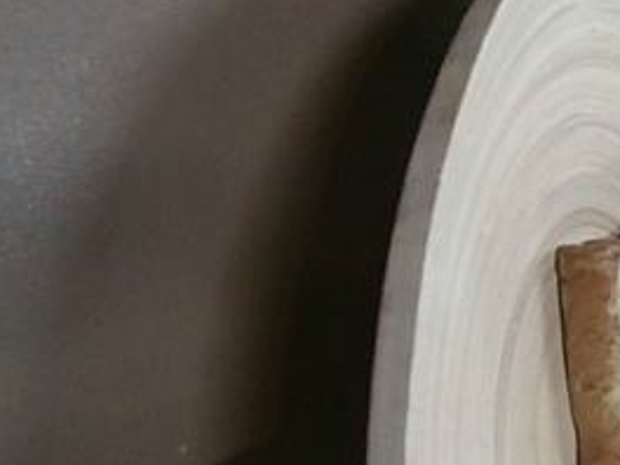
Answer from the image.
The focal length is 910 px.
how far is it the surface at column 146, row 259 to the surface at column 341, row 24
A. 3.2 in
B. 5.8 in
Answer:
A. 3.2 in
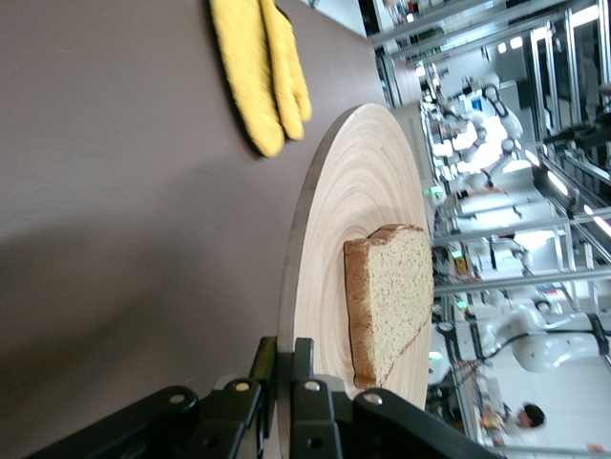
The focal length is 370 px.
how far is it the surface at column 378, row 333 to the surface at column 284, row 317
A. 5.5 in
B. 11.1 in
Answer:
A. 5.5 in
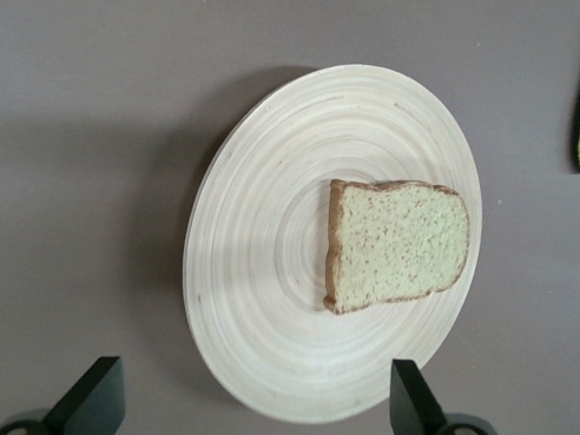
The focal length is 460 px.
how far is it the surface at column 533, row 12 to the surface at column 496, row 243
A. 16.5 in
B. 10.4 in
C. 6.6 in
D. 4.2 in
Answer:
B. 10.4 in
